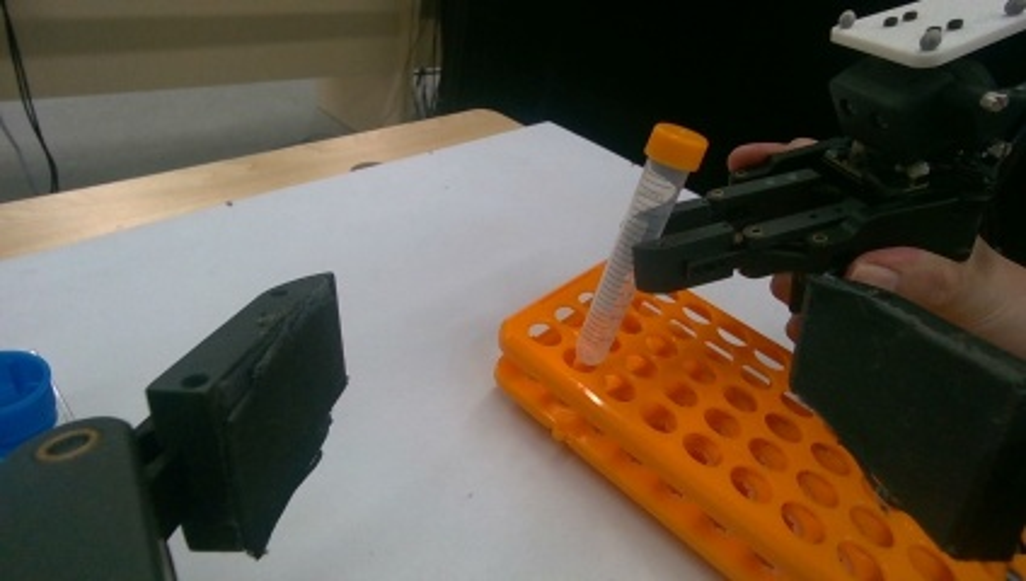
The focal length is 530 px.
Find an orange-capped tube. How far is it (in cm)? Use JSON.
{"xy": [673, 151], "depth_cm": 19.2}
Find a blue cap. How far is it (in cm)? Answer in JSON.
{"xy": [27, 388], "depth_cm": 10.9}
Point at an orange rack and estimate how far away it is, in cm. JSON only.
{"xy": [681, 417], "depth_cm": 23.7}
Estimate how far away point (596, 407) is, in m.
0.236
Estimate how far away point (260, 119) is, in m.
2.021
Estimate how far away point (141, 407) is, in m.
0.242
